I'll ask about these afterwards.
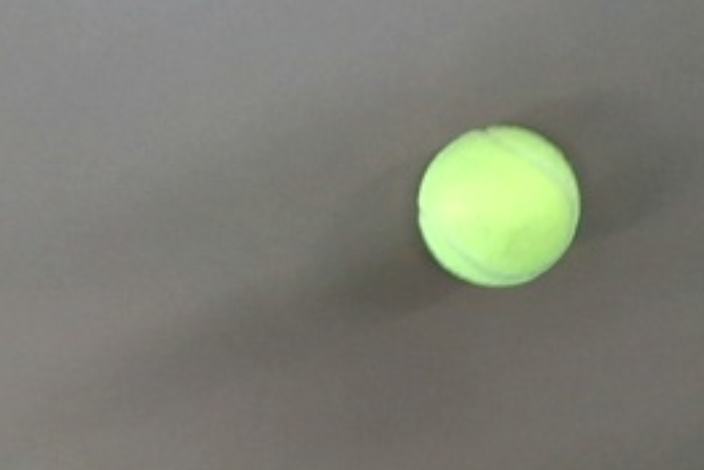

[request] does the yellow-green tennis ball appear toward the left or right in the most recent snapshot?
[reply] right
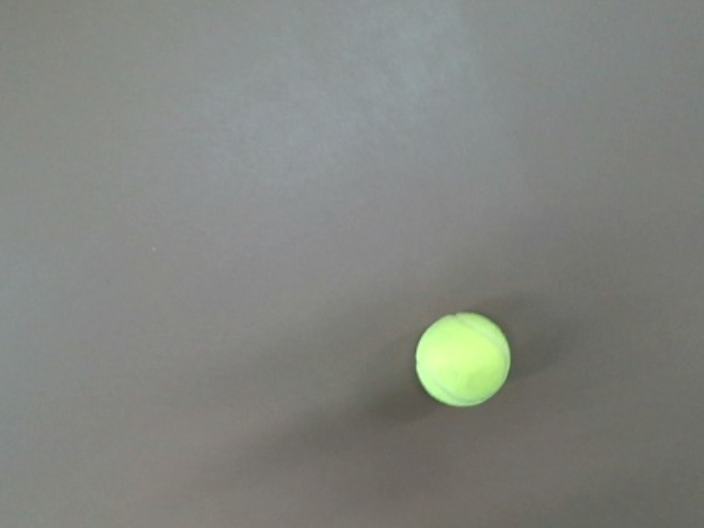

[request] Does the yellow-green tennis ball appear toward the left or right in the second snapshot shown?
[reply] right
